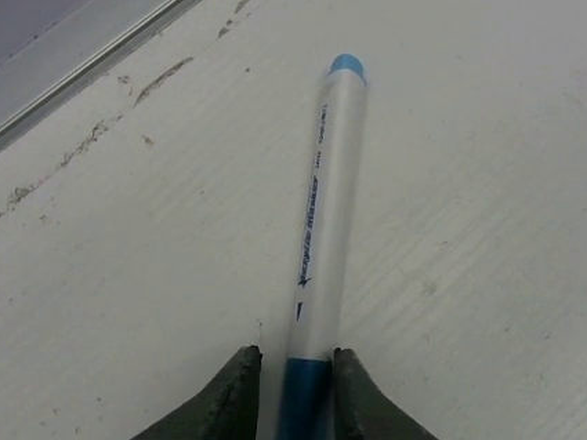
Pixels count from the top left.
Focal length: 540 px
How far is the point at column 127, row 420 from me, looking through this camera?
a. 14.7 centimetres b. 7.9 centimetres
a
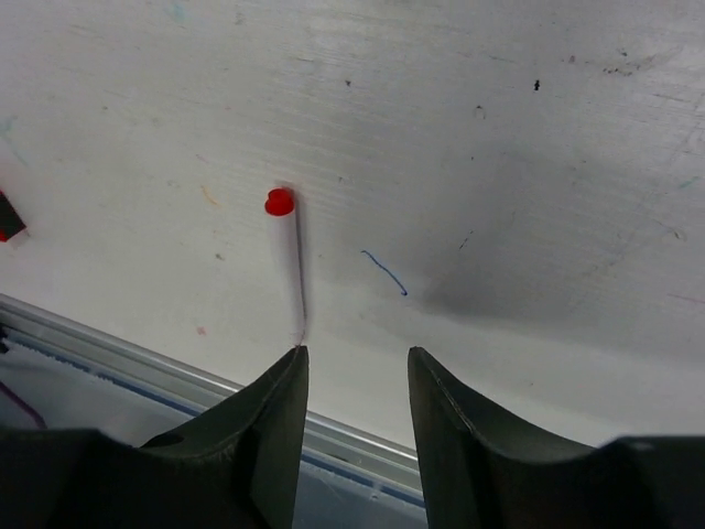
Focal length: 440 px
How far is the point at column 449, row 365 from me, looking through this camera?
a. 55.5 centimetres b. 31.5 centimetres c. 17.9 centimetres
c
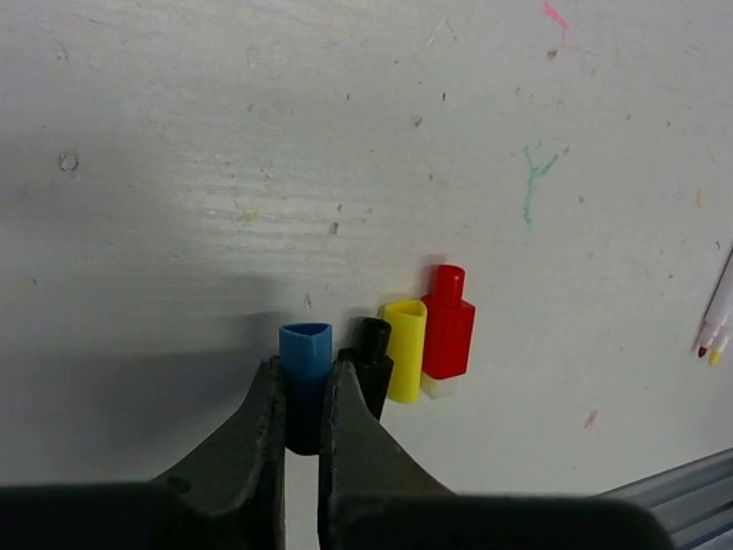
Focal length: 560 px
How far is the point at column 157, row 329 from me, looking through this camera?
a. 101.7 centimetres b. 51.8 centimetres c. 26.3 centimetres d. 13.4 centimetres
d
